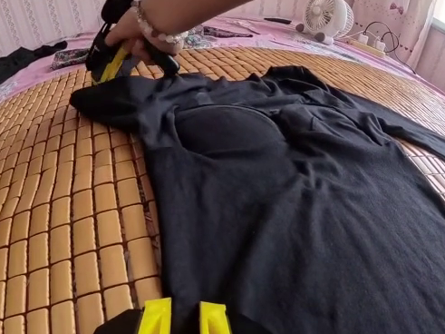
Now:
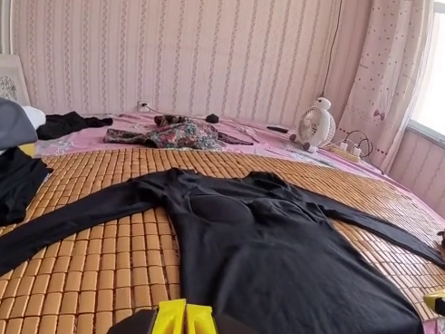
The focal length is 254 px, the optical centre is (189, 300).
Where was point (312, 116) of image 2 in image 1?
[322, 3]
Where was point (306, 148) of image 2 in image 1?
[320, 39]
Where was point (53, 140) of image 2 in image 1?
out of view
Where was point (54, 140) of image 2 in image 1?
out of view
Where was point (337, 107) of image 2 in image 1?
out of view
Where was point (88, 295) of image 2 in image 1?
out of view
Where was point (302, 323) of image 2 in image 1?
out of view
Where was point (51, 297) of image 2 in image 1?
out of view
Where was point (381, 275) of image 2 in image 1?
out of view
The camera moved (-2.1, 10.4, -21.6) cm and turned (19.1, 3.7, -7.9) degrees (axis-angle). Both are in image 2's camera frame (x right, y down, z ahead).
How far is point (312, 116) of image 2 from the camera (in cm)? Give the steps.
Match in image 1: (322, 3)
Lens distortion: too large to triangulate
Depth ~ 120.3 cm
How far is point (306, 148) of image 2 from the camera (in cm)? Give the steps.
Match in image 1: (320, 39)
Lens distortion: too large to triangulate
Depth ~ 126.3 cm
